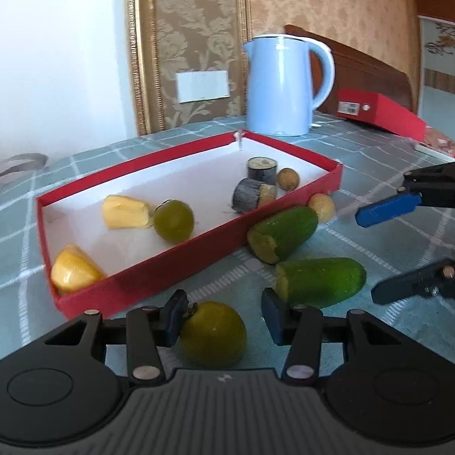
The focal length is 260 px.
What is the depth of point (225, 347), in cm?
12.0
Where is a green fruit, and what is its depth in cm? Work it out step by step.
Pixel: (173, 218)
Endpoints: (157, 233), (191, 210)
Size in the image = √((191 − 157)² + (233 − 210)²) = 41 px
Physical size ≈ 3.4 cm
Distance = focal length × physical size ÷ size in the image = 260 × 3.4 ÷ 41 = 21.6 cm
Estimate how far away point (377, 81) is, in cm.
121.8
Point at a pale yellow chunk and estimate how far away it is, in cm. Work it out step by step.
Pixel: (122, 212)
Endpoints: (128, 196), (128, 228)
Size in the image = 228 − 196 = 32 px
Physical size ≈ 2.9 cm
Distance = focal length × physical size ÷ size in the image = 260 × 2.9 ÷ 32 = 23.6 cm
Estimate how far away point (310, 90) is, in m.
0.52
